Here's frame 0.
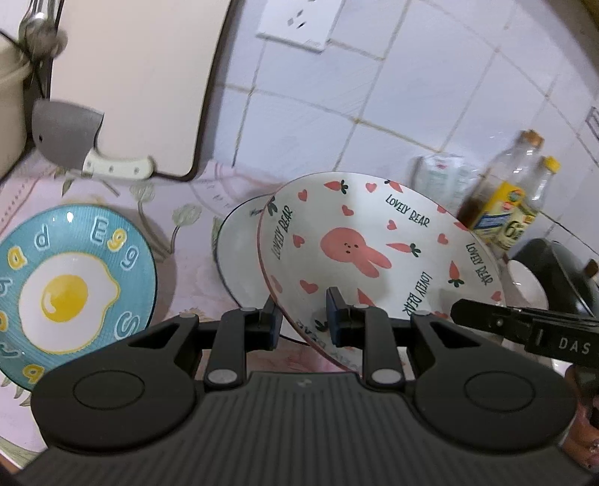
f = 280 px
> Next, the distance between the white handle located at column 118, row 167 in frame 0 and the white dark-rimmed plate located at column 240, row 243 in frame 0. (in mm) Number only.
208
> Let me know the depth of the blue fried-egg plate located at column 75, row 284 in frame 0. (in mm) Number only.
196
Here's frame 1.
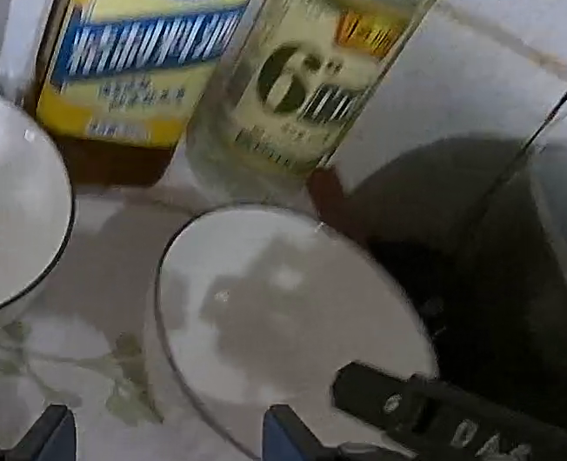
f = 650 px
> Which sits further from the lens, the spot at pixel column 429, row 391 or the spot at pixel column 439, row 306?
spot at pixel column 439, row 306
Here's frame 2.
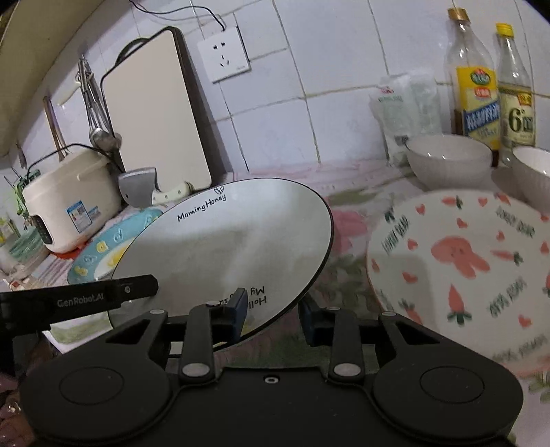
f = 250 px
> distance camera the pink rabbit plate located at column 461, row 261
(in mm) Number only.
172
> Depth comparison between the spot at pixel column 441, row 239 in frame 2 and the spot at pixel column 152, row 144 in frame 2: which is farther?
spot at pixel column 152, row 144 in frame 2
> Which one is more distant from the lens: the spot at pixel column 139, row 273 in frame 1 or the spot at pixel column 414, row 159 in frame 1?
spot at pixel column 414, row 159 in frame 1
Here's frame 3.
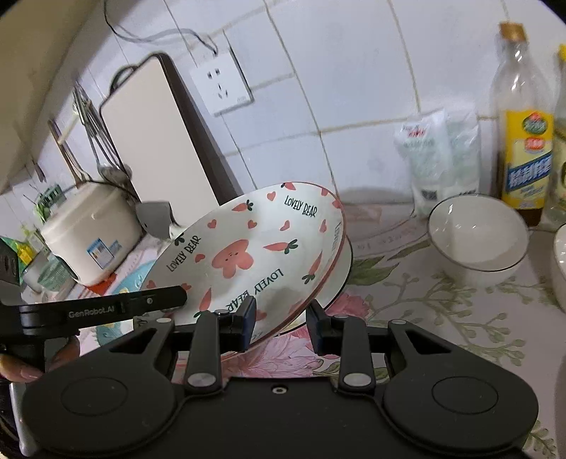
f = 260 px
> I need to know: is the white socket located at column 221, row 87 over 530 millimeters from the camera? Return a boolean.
False
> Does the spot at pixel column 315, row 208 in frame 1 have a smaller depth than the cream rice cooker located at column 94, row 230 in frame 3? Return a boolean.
True
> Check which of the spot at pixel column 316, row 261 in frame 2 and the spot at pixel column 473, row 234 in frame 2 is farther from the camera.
spot at pixel column 473, row 234 in frame 2
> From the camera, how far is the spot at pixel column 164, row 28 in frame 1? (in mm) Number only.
258
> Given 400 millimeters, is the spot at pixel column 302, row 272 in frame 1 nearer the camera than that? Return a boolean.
True
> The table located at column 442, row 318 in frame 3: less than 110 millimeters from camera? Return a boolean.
False
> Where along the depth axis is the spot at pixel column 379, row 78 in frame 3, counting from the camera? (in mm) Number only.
268
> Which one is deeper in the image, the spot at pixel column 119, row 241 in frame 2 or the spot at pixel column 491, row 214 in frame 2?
spot at pixel column 119, row 241 in frame 2
